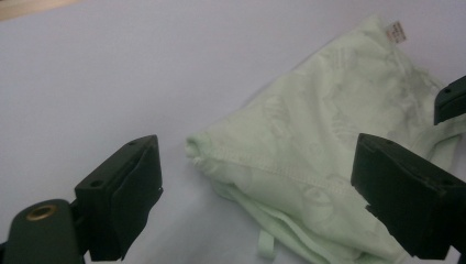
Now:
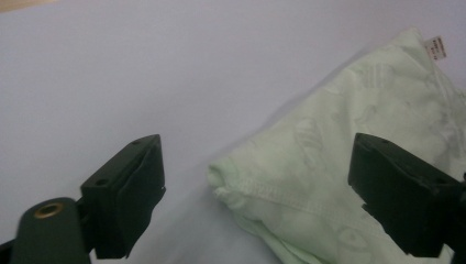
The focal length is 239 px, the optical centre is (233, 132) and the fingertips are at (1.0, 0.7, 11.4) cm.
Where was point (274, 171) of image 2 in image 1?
[243, 139]
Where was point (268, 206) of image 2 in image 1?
[239, 169]
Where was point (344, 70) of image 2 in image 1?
[313, 56]
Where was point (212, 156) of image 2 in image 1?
[192, 134]
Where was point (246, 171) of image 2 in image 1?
[219, 141]
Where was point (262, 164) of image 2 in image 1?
[232, 134]
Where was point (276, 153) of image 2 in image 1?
[246, 125]
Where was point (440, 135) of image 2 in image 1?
[399, 107]
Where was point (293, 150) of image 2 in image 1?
[262, 121]
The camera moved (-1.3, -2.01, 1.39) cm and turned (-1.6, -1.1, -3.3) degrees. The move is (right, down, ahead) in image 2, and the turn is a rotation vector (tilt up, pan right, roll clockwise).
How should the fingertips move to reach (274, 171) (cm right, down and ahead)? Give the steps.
Match in image 1: (243, 139)
Lens distortion: small
Without the rotation = (243, 139) rotated by (1.6, 1.1, 3.3) degrees = (247, 133)
Shift in y = 133 - 171 = -38 px
Pixels from centre = 133 - 132 = 1 px
Depth = (focal length * move down - pixels from centre * move ahead) / shift = (239 * (-2.01) - 1 * 1.39) / (-38) = (-480.39 - 1.39) / (-38) = -481.78 / (-38) = 12.7 cm
Right of the camera = (x - centre x) * depth / focal length = (274 - 233) * 12.7 / 239 = 2.2 cm
Down from the camera = (y - centre y) * depth / focal length = (171 - 132) * 12.7 / 239 = 2.1 cm
From the fingertips = (right, down, depth) - fingertips = (2.2, 2.1, 12.7) - (1.0, 0.7, 11.4) = (1.2, 1.4, 1.3) cm
Would the fingertips close on that exact spot? maybe
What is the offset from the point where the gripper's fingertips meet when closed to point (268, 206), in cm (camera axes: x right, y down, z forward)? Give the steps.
Match in image 1: (239, 169)
Lens distortion: small
Without the rotation = (239, 169) rotated by (1.6, 1.1, 3.3) degrees = (242, 163)
Shift in y = 163 - 206 = -43 px
Pixels from centre = 163 - 132 = 31 px
Depth = (focal length * move down - pixels from centre * move ahead) / shift = (239 * (-2.01) - 31 * 1.39) / (-43) = (-480.39 - 43.09) / (-43) = -523.48 / (-43) = 12.2 cm
Right of the camera = (x - centre x) * depth / focal length = (268 - 233) * 12.2 / 239 = 1.8 cm
Down from the camera = (y - centre y) * depth / focal length = (206 - 132) * 12.2 / 239 = 3.8 cm
From the fingertips = (right, down, depth) - fingertips = (1.8, 3.8, 12.2) - (1.0, 0.7, 11.4) = (0.8, 3.1, 0.8) cm
Would the fingertips close on that exact spot? no
